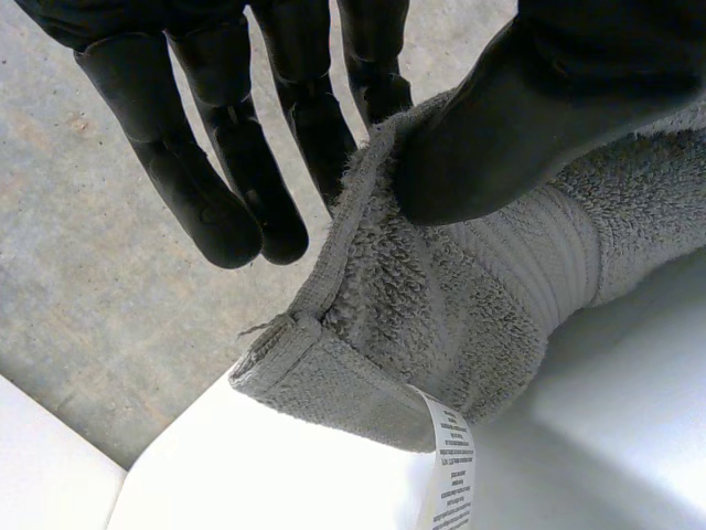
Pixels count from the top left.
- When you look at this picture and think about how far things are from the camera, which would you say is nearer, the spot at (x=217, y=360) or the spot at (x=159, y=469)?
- the spot at (x=159, y=469)
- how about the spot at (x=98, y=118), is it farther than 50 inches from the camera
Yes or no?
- no
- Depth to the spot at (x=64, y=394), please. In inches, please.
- 24.8 inches
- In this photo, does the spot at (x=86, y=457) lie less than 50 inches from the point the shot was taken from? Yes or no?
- yes
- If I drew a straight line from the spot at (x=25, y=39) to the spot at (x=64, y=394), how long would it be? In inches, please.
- 19.6 inches
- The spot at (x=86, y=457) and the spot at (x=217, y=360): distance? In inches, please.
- 8.6 inches
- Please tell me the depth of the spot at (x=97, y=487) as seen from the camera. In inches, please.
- 22.9 inches
